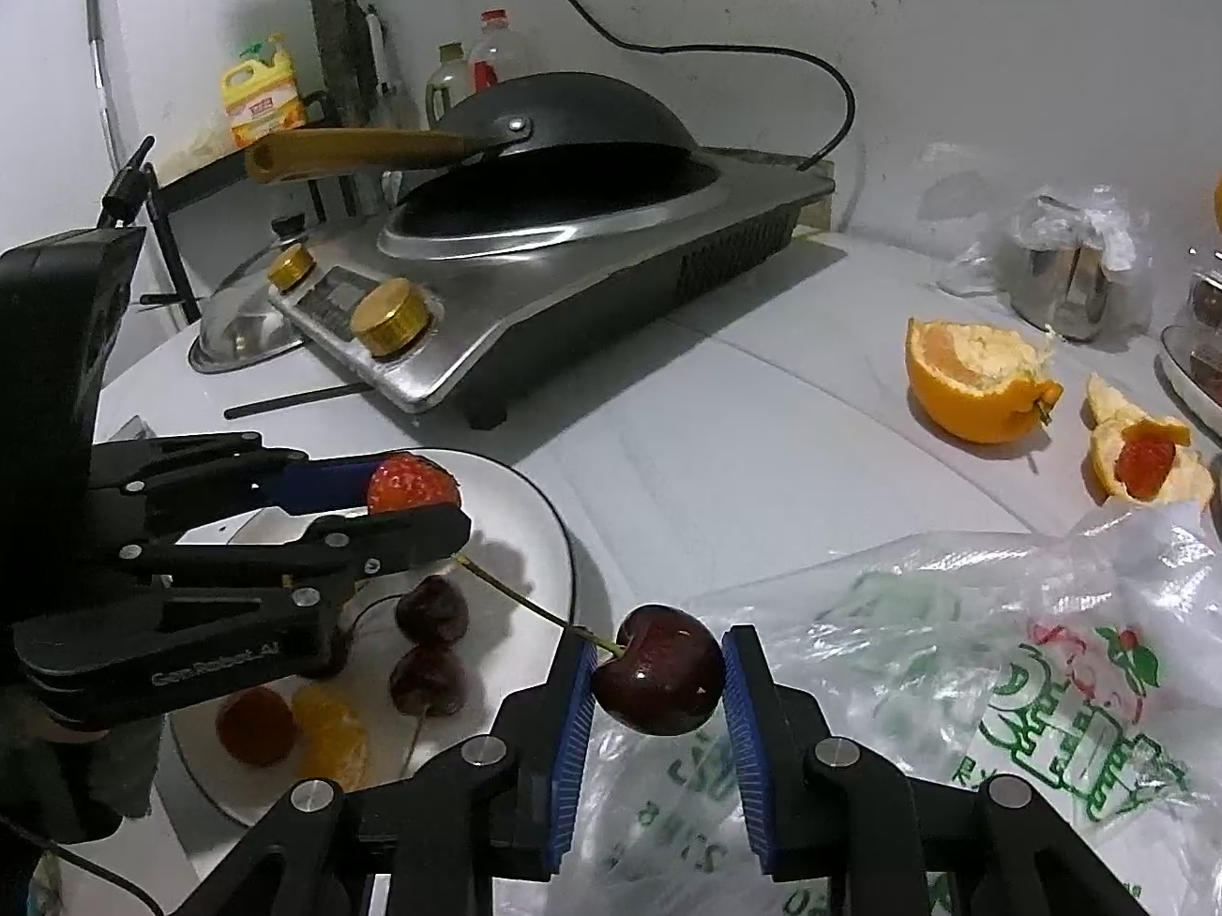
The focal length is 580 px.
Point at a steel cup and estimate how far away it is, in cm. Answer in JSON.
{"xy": [1067, 281], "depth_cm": 34.0}
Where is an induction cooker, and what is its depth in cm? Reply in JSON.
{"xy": [571, 291], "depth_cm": 27.1}
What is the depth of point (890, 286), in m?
0.44
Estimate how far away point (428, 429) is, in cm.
32.8
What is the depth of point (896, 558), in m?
0.16
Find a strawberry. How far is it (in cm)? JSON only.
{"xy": [412, 483], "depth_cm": 17.8}
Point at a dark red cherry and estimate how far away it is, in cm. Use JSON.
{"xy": [660, 670], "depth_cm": 10.8}
